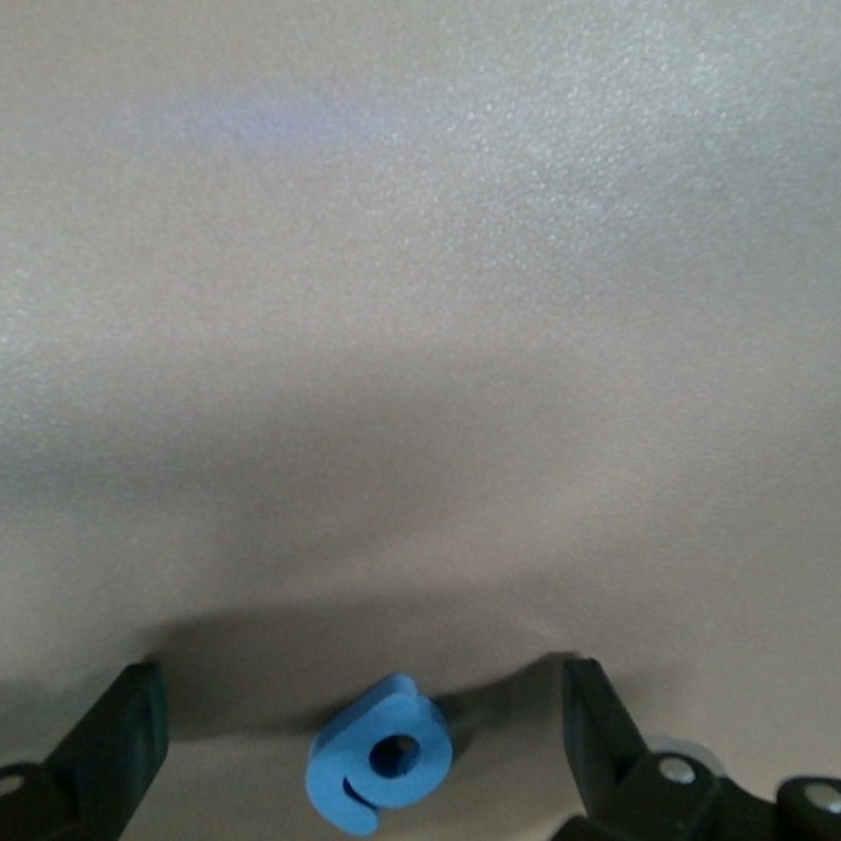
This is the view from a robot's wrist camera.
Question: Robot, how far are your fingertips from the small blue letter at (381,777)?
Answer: Approx. 1.0 inches

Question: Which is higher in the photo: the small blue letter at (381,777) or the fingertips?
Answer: The fingertips

